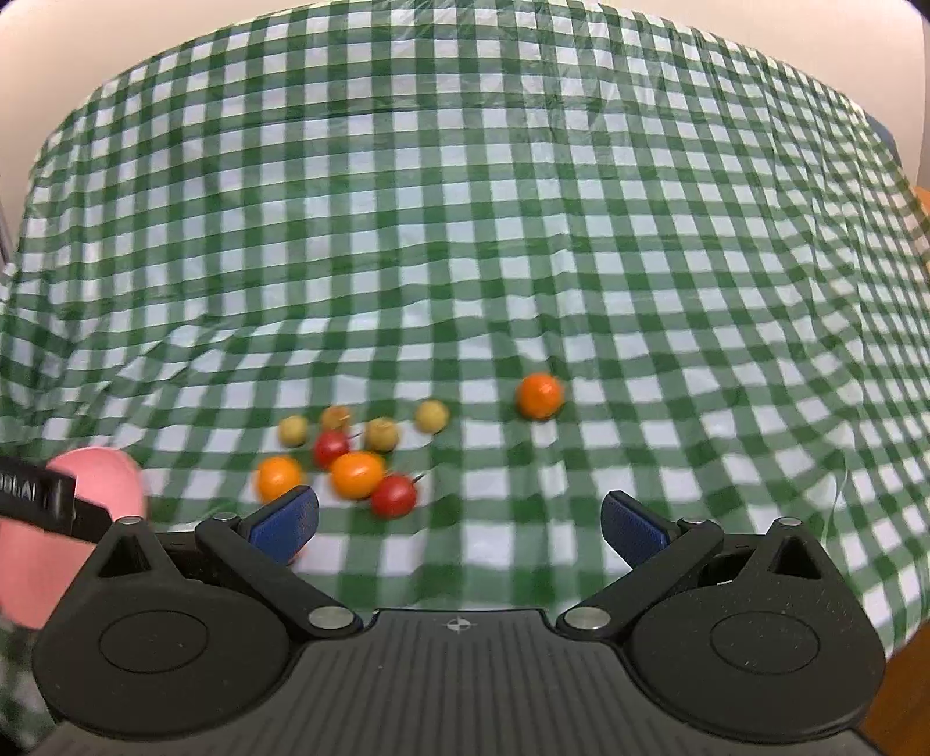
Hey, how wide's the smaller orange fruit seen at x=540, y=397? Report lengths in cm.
4
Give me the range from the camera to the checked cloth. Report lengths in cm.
52
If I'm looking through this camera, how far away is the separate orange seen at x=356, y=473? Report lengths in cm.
30
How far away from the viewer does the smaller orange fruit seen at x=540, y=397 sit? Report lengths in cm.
36
